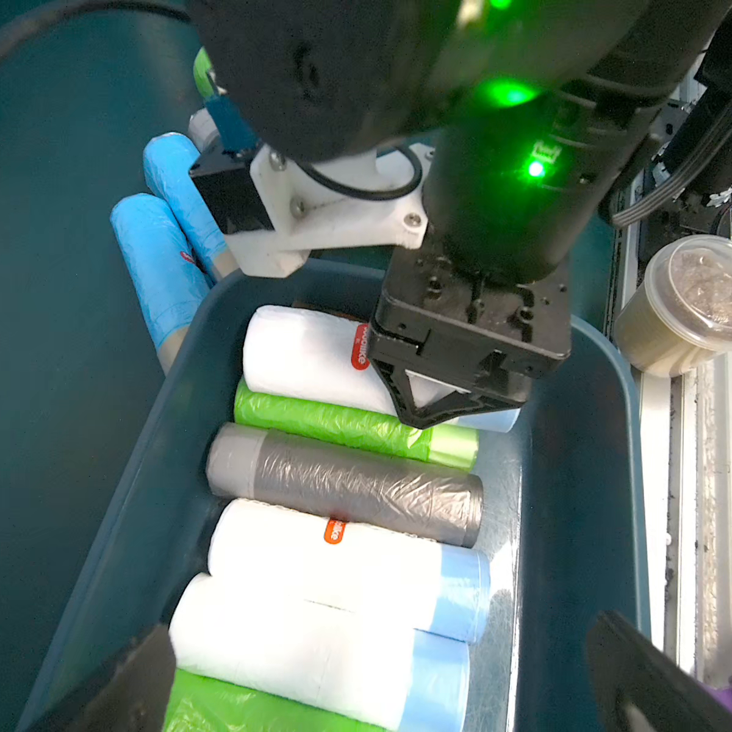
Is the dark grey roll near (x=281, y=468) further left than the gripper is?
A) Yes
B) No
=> A
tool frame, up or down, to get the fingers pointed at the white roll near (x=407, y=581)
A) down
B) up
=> A
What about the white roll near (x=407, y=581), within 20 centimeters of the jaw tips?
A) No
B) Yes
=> B
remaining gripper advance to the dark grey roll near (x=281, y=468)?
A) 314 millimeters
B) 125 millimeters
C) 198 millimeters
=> B
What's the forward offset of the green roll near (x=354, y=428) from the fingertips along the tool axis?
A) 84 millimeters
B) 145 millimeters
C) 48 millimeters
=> B
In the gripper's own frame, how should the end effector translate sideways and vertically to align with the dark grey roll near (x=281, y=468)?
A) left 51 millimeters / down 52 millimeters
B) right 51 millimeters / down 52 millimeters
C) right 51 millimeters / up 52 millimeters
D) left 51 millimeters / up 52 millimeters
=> A
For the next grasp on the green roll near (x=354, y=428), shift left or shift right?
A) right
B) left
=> B
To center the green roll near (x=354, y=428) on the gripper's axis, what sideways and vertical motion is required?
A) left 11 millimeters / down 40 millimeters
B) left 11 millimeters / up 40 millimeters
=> A
